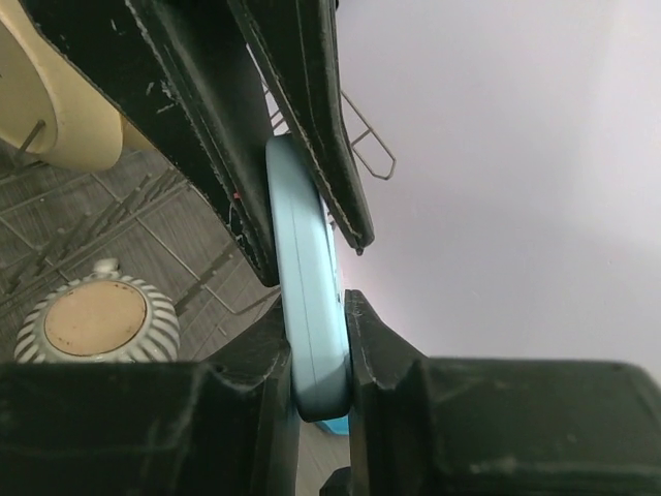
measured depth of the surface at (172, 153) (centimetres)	9.0
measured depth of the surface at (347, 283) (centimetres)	76.8
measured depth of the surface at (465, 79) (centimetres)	61.8
